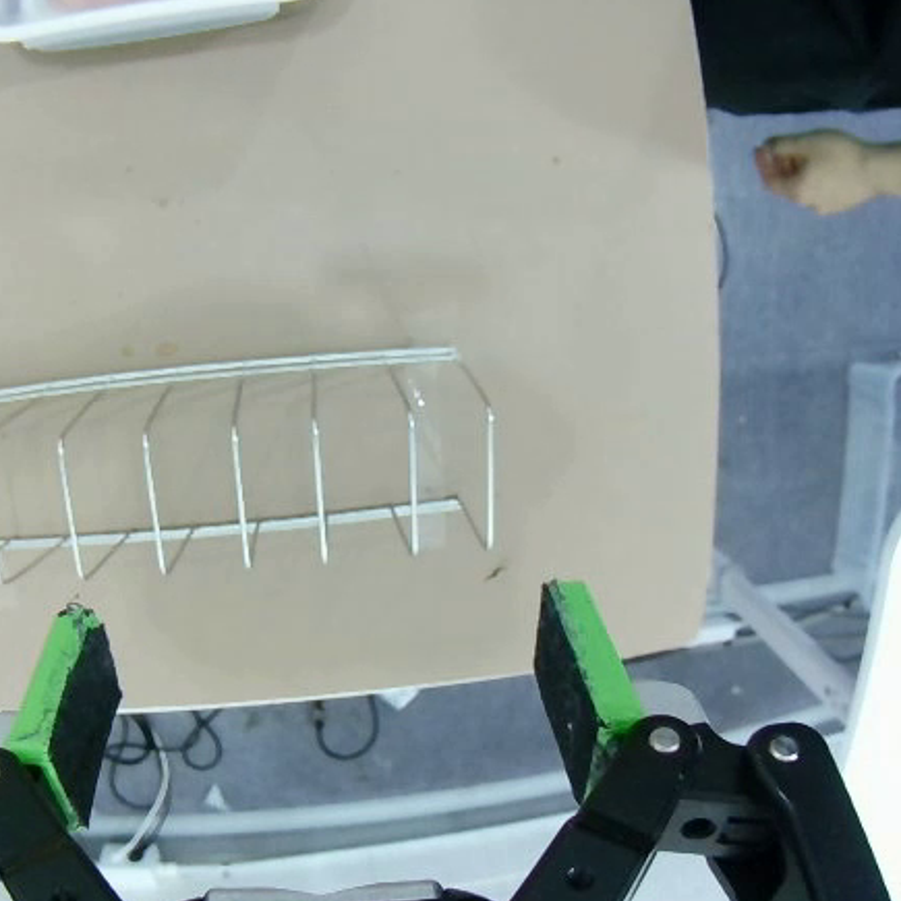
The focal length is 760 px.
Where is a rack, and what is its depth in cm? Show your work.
Location: (427, 382)
Endpoints: (167, 368), (181, 554)
Span in the image = sqrt((181 - 167)^2 + (554 - 368)^2) = 187 px
Real span: about 10.7 cm
Depth = focal length * real span / span in the image = 760 * 10.7 / 187 = 43.5 cm
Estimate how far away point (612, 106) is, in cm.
36.7
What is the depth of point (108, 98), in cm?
35.6
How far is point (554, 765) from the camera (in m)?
1.536
